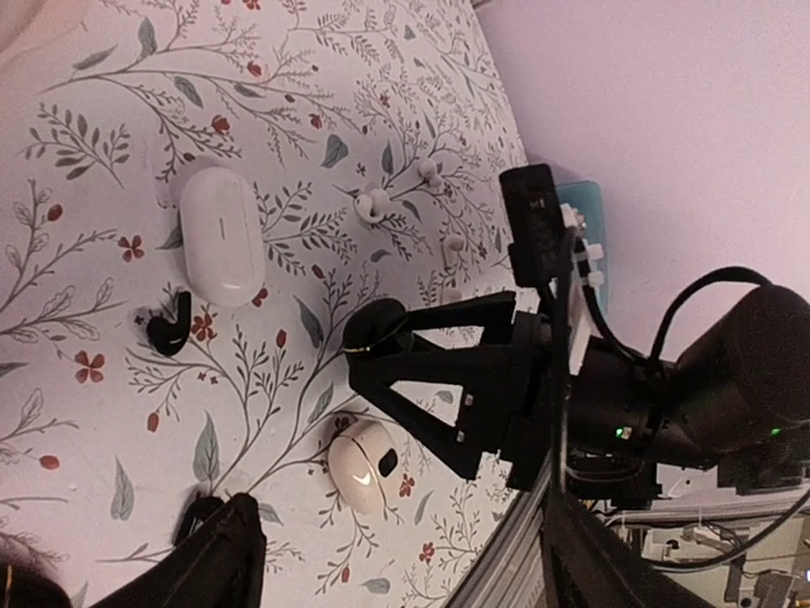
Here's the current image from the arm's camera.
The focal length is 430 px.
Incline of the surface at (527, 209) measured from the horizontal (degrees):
72
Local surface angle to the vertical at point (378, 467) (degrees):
89
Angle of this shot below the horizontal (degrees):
36
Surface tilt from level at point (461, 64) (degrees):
0
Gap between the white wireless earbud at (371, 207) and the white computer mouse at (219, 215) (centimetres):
10
